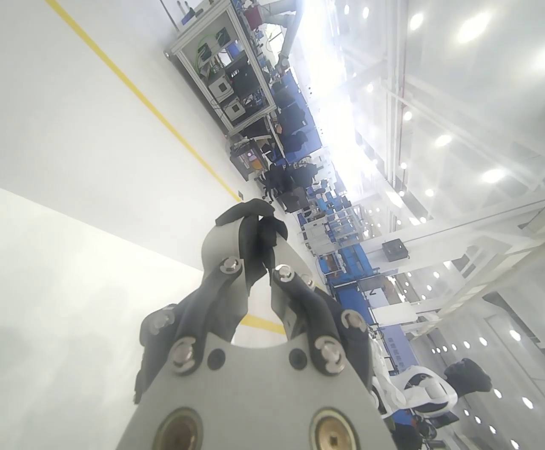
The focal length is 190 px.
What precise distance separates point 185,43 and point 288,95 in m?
1.585

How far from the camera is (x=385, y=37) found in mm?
6100

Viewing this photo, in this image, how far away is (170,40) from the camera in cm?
253.9

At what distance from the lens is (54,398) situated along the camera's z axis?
22.1cm

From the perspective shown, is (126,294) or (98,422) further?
(126,294)

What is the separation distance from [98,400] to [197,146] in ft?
7.385

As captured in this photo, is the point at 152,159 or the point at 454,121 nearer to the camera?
the point at 152,159

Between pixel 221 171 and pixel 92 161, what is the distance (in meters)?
1.518

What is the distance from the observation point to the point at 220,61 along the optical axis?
2697 millimetres

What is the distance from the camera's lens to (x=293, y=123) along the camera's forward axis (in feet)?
9.312

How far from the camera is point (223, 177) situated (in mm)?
2444

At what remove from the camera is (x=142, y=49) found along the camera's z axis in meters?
1.877

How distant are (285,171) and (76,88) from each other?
3.217 meters

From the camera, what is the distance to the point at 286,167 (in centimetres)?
406.3

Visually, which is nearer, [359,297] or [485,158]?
[485,158]

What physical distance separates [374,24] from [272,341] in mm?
9390

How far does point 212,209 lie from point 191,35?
2.035 metres

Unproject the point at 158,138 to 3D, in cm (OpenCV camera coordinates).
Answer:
(-87.5, -72.1, 160.6)

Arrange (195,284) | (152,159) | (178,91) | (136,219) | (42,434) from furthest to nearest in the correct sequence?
(178,91) → (152,159) → (136,219) → (195,284) → (42,434)

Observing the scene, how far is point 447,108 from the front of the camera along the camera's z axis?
5.413 meters

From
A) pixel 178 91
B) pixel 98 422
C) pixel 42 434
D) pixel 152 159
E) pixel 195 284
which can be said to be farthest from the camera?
pixel 178 91

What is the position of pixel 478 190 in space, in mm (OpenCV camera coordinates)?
(6155, -937, 5407)

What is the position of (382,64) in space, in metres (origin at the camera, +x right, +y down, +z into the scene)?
(4.276, -5.606, 6.722)
